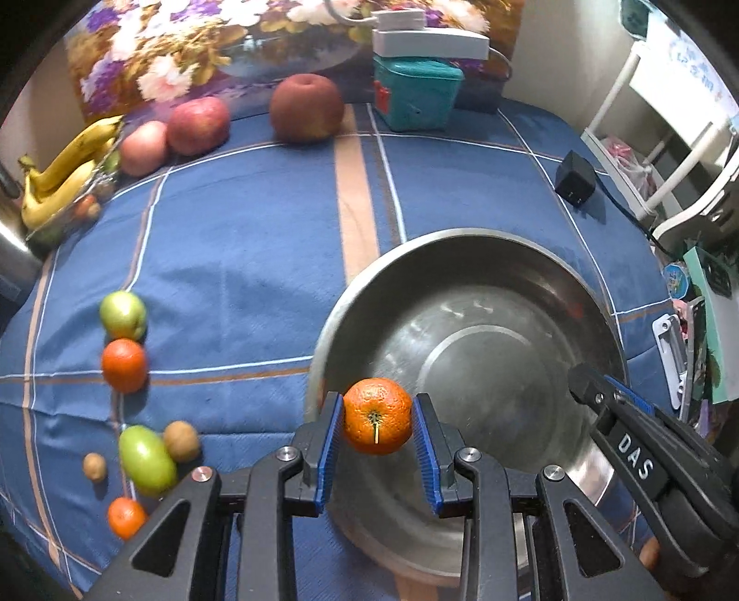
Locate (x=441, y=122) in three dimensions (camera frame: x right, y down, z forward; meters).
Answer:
(0.075, -0.225, 0.251)

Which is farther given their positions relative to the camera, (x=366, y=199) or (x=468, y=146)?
(x=468, y=146)

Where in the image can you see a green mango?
[147,460]

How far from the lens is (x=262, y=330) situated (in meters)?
0.175

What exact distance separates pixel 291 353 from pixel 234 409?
0.172 ft

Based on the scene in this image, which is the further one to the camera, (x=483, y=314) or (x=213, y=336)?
(x=483, y=314)

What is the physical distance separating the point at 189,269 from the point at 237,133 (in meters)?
0.187

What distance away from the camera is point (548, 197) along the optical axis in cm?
24.3

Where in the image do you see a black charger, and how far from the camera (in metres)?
[575, 178], 0.217 metres

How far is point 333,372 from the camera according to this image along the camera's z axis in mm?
149

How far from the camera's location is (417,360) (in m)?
0.180

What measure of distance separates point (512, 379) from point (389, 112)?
0.915ft

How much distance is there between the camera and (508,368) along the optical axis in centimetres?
18.2

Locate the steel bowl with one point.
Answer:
(462, 259)

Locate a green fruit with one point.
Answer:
(123, 315)

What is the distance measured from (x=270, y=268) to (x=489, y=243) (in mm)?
154

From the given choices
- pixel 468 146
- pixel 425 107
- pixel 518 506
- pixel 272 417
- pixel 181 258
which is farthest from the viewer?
pixel 468 146

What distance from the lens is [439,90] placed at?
206 mm

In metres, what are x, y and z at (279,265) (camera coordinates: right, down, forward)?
(-0.066, -0.042, 0.188)

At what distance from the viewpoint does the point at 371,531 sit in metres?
0.120

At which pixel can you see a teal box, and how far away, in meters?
(416, 93), 0.208 meters

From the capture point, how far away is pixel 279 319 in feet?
0.584
